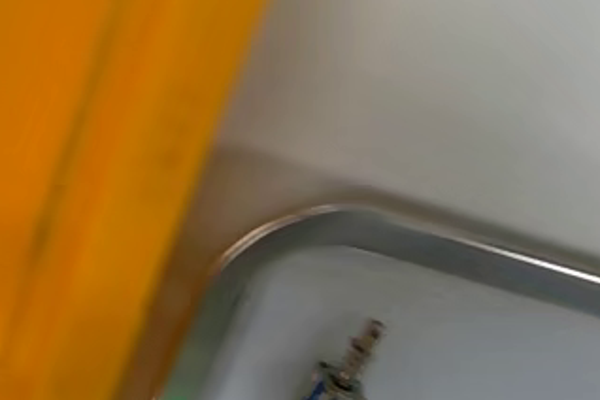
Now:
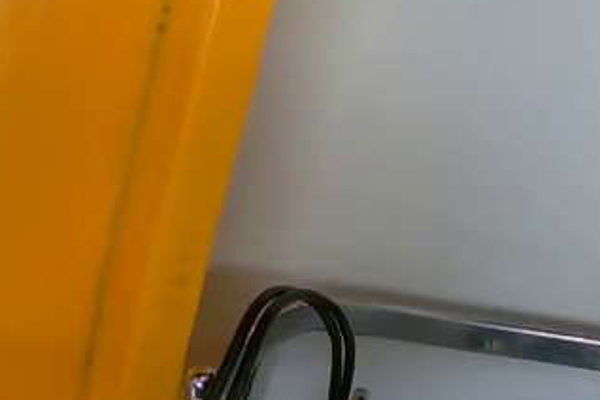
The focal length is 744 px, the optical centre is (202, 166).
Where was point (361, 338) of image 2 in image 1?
[388, 261]
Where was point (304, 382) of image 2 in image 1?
[310, 303]
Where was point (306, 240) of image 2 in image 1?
[344, 128]
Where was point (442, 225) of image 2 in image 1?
[522, 133]
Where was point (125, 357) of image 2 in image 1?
[77, 257]
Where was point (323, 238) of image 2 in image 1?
[366, 128]
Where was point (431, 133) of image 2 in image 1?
[536, 7]
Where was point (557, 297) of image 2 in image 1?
out of view
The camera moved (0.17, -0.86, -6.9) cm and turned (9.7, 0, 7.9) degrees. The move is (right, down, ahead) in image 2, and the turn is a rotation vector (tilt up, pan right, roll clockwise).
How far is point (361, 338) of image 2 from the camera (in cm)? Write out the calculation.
In image 1: (388, 261)
Lens distortion: small
Without the rotation = (388, 261) rotated by (-9.7, 0, -7.9) degrees = (415, 365)
Disparity in x = 415 - 361 = 54 px
Pixels from centre = 415 - 202 = 213 px
Depth = (focal length · move right - pixels from centre · move ahead) / disparity = (744 · 0.17 - 213 · (-6.9)) / 54 = (126.48 - (-1469.7)) / 54 = 1596.18 / 54 = 29.6 cm
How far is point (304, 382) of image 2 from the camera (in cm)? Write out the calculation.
In image 1: (310, 303)
Lens distortion: small
Without the rotation = (310, 303) rotated by (-9.7, 0, -7.9) degrees = (342, 421)
Disparity in y = 421 - 382 = 39 px
Pixels from centre = 421 - 166 = 255 px
Depth = (focal length · move down - pixels from centre · move ahead) / disparity = (744 · (-0.86) - 255 · (-6.9)) / 39 = (-639.84 - (-1759.5)) / 39 = 1119.66 / 39 = 28.7 cm
